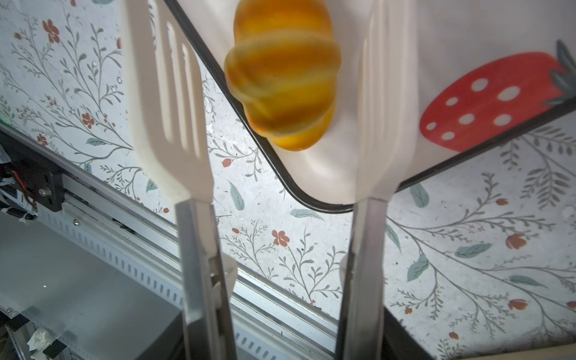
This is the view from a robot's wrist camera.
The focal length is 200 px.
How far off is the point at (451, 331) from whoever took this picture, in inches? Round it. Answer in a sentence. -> In camera coordinates, the point at (451, 331) has a depth of 7in.
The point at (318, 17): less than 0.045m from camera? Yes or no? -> No
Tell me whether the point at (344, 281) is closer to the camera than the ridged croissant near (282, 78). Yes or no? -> Yes
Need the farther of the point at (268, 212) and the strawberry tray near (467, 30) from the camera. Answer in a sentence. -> Between the strawberry tray near (467, 30) and the point at (268, 212), the one that lies farther from the camera is the point at (268, 212).
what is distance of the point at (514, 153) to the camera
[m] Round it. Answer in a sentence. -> From the viewpoint of this photo, the point at (514, 153) is 0.13m away.
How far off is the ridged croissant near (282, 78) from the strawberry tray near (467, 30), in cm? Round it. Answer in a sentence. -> The strawberry tray near (467, 30) and the ridged croissant near (282, 78) are 11cm apart.
